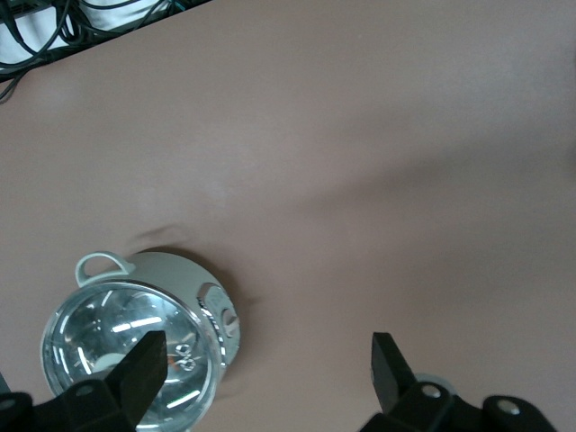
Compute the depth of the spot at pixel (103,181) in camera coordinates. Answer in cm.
That's 56.0 cm.
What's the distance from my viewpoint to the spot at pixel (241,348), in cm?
Somewhere near 60.4 cm.
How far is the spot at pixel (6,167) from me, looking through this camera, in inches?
About 22.2 in from the camera.
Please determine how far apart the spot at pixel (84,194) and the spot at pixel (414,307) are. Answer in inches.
22.5 in or so.
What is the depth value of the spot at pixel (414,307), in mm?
The camera is 572 mm from the spot at pixel (414,307).
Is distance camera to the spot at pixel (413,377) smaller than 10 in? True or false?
True.
